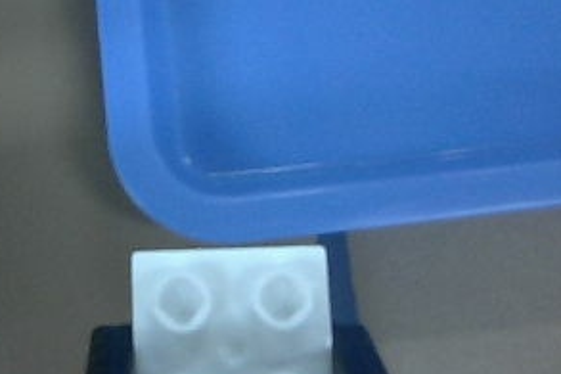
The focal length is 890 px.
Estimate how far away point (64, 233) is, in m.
0.298
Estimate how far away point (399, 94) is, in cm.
31.1
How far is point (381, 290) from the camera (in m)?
0.293
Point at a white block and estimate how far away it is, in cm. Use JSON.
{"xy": [234, 369], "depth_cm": 13.8}
